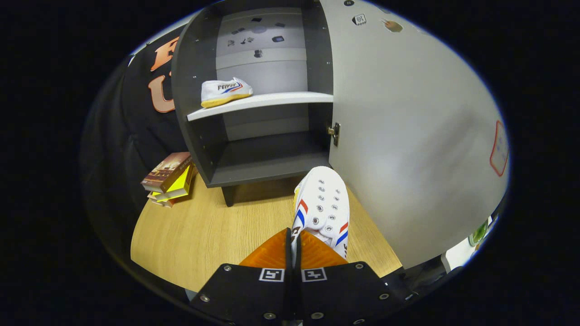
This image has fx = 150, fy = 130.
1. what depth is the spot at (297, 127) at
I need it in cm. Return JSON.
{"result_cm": 56.6}
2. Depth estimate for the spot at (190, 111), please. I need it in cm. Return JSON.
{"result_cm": 23.9}
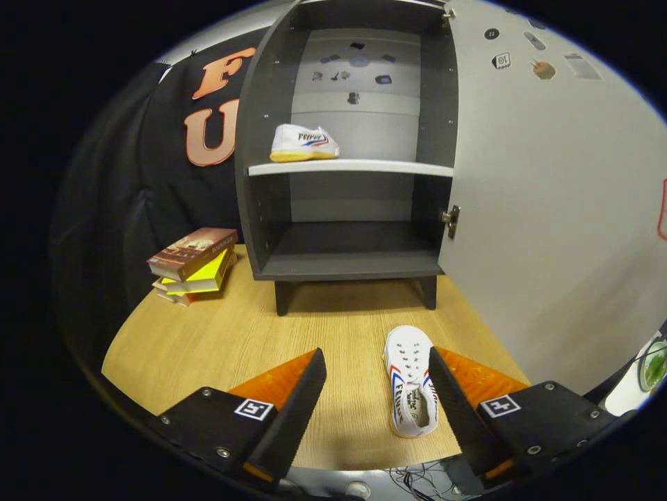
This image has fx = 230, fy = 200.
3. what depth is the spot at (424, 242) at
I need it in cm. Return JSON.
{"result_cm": 46.5}
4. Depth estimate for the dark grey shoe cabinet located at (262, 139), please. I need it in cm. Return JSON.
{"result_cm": 33.5}
